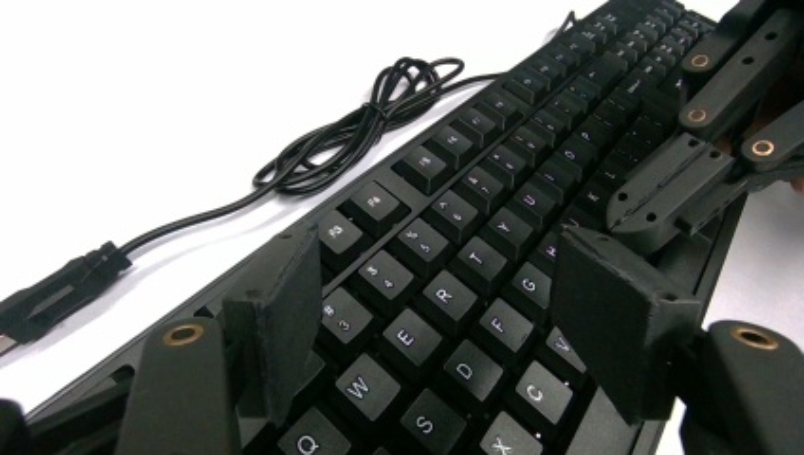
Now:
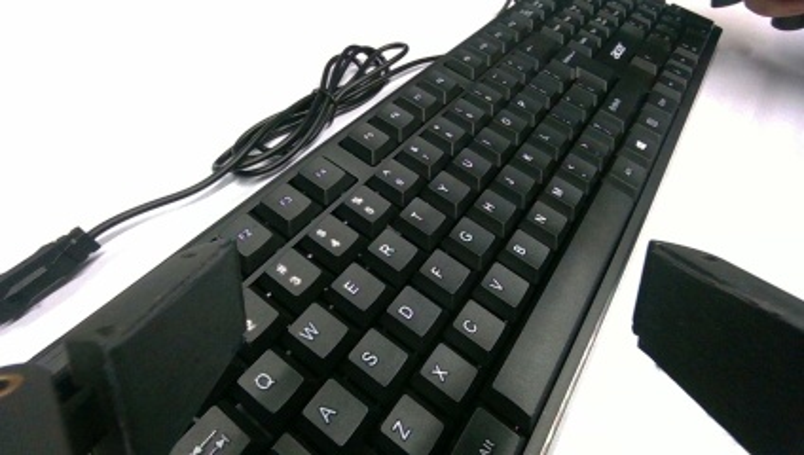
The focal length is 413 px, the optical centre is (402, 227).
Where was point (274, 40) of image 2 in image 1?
[321, 46]
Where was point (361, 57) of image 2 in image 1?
[412, 71]
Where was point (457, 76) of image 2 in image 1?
[516, 100]
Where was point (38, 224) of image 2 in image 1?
[68, 232]
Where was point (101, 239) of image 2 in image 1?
[132, 256]
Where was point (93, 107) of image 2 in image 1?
[132, 106]
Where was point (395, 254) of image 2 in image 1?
[452, 302]
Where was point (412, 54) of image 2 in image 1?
[467, 71]
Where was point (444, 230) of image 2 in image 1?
[505, 275]
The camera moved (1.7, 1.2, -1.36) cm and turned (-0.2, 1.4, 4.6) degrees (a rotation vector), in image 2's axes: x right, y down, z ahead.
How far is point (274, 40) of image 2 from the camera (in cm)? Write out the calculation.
Same point in image 1: (321, 46)
Lens distortion: small
Corrected for the turn = (321, 46) rotated by (0.2, -1.4, -4.6) degrees = (296, 51)
Disparity in x = 296 - 274 = 22 px
Pixels from centre = 296 - 402 = -106 px
Depth = (focal length * move right - pixels from centre * move ahead) / disparity = (413 * 1.7 - (-106) * (-1.36)) / 22 = (702.1 - 144.16) / 22 = 557.94 / 22 = 25.4 cm
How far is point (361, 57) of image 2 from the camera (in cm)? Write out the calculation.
Same point in image 1: (412, 71)
Lens distortion: small
Corrected for the turn = (412, 71) rotated by (0.2, -1.4, -4.6) degrees = (389, 69)
Disparity in x = 389 - 361 = 28 px
Pixels from centre = 389 - 402 = -13 px
Depth = (focal length * move right - pixels from centre * move ahead) / disparity = (413 * 1.7 - (-13) * (-1.36)) / 28 = (702.1 - 17.68) / 28 = 684.42 / 28 = 24.4 cm
